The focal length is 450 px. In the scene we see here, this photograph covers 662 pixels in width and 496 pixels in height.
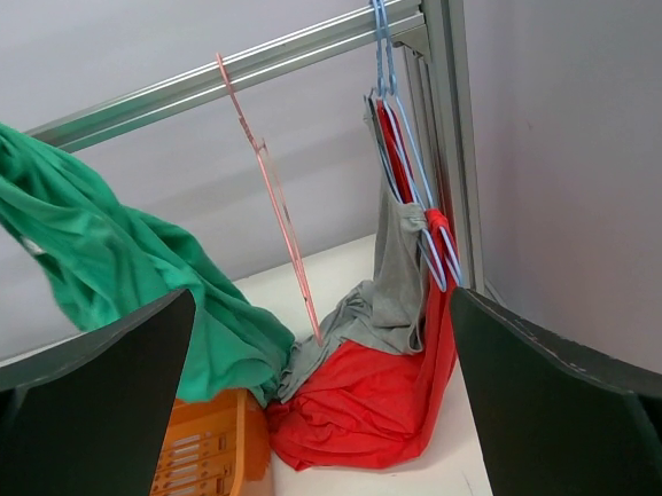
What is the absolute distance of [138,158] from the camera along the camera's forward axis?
0.837 meters

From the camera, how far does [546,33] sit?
1.471 feet

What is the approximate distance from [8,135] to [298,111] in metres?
0.598

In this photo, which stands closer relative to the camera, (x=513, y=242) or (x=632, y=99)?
(x=632, y=99)

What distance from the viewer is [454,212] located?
1.912 ft

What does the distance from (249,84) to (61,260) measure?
0.240 meters

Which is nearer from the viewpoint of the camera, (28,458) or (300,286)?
(28,458)

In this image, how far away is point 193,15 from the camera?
0.724m

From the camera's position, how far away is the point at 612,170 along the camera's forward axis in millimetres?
421

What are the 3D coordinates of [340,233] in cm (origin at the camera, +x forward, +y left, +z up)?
(101.9, -2.1, 3.4)

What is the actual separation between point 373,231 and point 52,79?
0.685m

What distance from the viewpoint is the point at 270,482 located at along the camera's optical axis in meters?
0.586

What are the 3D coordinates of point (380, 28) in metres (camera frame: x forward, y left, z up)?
(0.433, -0.048, 0.213)

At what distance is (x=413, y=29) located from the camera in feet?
1.458

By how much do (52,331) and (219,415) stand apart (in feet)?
1.868

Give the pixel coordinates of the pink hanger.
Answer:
(288,233)

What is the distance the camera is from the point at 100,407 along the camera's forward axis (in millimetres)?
90

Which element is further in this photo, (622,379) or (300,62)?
(300,62)
